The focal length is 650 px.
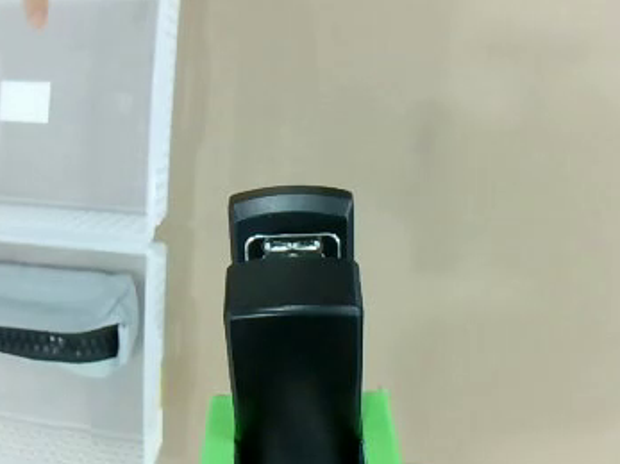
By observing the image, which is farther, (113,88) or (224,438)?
(113,88)

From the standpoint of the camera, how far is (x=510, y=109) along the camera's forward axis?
504 millimetres

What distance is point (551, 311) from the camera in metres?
0.53

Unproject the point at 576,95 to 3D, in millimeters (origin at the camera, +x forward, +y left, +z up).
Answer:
(498, -220, 114)

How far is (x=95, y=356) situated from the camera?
469 millimetres

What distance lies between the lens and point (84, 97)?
51.6 cm

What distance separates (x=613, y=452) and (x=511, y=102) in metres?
0.34

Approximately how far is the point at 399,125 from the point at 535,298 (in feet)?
0.61

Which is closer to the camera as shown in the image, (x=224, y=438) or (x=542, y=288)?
(x=224, y=438)

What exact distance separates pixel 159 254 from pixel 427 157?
0.747 feet

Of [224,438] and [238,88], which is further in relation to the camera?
[238,88]

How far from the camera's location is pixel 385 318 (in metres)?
0.54

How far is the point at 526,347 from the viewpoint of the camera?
0.53 m

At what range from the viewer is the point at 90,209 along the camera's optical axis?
20.84 inches

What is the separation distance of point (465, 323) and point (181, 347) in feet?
0.81

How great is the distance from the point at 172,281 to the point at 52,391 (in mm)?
162

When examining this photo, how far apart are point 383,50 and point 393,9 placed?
35 millimetres

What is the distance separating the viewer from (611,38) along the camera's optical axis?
0.49 m

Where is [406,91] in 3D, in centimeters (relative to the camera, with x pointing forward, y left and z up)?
(50.7, -7.7, 11.2)

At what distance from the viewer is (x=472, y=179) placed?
1.689 feet

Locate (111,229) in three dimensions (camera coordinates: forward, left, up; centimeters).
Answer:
(49.4, 15.6, 0.3)
